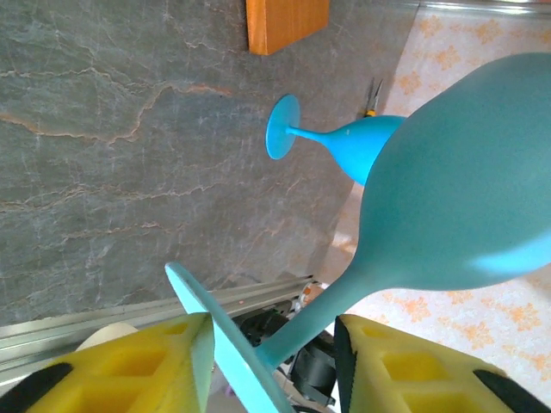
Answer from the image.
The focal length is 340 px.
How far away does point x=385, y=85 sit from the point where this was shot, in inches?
29.3
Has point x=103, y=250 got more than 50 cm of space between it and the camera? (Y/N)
N
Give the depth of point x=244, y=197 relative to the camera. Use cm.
37.0
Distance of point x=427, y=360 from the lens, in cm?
6.8
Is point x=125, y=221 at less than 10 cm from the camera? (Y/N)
N
